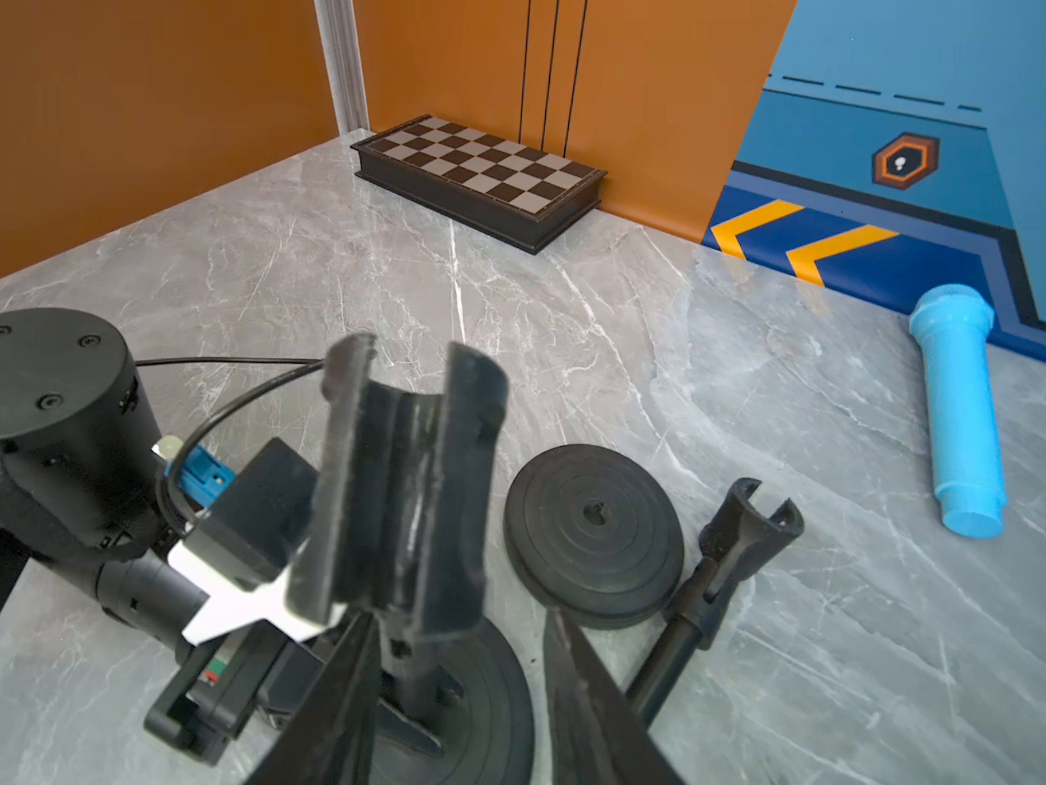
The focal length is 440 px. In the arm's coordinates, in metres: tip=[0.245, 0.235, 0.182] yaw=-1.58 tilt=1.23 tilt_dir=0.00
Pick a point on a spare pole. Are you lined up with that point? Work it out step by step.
Spare pole: at (685, 624)
Where the gripper would land if it went straight down: (467, 634)
Offset right in the picture ≈ 0.113 m
Offset up in the picture ≈ 0.048 m
Picture right, in the arm's axes = (cos(yaw), sin(yaw)) = (cos(-1.58), sin(-1.58)) = (-0.009, -1.000)
Picture up, in the arm's axes = (-sin(yaw), cos(yaw)) = (1.000, -0.009)
Move = offset right × picture right + offset up × picture up = 0.113 × (-0.009, -1.000) + 0.048 × (1.000, -0.009) = (0.047, -0.113) m
New position = tip + move = (0.245, 0.235) + (0.047, -0.113) = (0.292, 0.122) m
Distance to move = √(0.047² + (-0.113)²) = 0.122 m
Lined up (within 0.02 m)? 0.122 ≥ 0.02, so no
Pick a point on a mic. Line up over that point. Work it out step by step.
Mic: at (964, 420)
Where the gripper would land if it went straight down: (467, 634)
Offset right in the picture ≈ 0.347 m
Offset up in the picture ≈ 0.172 m
Picture right, in the arm's axes = (cos(yaw), sin(yaw)) = (cos(-1.58), sin(-1.58)) = (-0.009, -1.000)
Picture up, in the arm's axes = (-sin(yaw), cos(yaw)) = (1.000, -0.009)
Move = offset right × picture right + offset up × picture up = 0.347 × (-0.009, -1.000) + 0.172 × (1.000, -0.009) = (0.169, -0.349) m
New position = tip + move = (0.245, 0.235) + (0.169, -0.349) = (0.414, -0.114) m
Distance to move = √(0.169² + (-0.349)²) = 0.388 m
Lined up before moving (within 0.02 m)? 0.388 ≥ 0.02, so no
